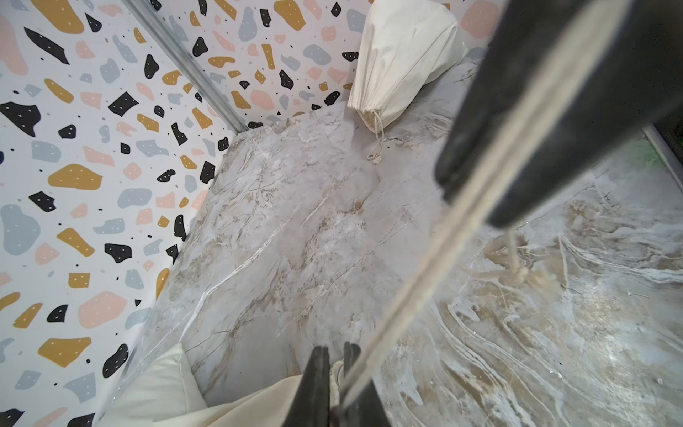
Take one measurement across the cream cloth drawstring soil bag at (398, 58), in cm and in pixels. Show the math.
True span ≈ 14.4 cm
Endpoints: (365, 22), (422, 84)
Span in the image = sqrt((422 - 365)^2 + (84 - 22)^2) = 84 px
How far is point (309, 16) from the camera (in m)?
0.453
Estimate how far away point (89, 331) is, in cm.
38.0
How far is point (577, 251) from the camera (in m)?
0.235
